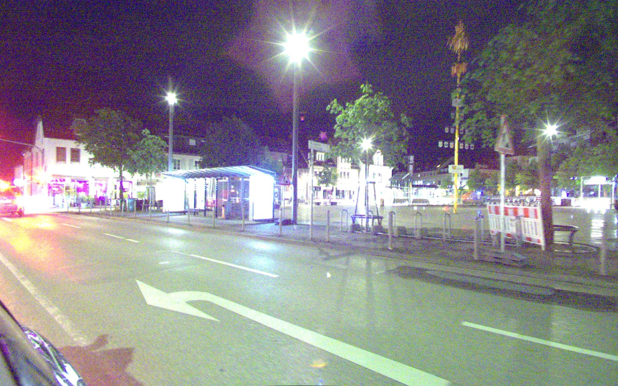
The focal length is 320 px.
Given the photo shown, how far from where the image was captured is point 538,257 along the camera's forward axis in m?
7.08

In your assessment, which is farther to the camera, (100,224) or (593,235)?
(100,224)

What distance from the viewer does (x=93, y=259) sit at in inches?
280

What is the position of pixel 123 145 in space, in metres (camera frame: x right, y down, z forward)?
(-14.70, -3.66, 26.08)

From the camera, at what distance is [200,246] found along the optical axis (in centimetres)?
906

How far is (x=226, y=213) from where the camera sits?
1714cm

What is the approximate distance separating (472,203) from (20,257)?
43026 mm

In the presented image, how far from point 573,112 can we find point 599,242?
3593mm

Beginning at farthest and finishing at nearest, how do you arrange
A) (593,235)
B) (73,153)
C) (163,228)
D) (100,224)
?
(73,153) > (100,224) > (163,228) > (593,235)

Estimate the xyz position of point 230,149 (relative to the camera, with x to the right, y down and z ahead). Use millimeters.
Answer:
(-7365, -4136, 31984)

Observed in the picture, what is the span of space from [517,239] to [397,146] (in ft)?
15.0

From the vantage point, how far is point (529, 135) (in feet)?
30.2

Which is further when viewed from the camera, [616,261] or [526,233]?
[526,233]

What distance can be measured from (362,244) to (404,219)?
9.47 m

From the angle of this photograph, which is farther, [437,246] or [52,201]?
[52,201]

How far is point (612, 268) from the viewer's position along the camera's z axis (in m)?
5.94

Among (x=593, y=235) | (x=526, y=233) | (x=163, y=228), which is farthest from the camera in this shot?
(x=163, y=228)

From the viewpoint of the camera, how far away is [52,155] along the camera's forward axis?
1286 inches

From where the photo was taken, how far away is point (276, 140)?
54.7 meters

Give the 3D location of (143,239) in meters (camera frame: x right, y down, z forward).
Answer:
(-5.20, 1.48, 10.36)

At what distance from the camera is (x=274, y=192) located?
15481 millimetres

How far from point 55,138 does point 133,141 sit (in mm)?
12960

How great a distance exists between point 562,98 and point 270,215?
11.4m
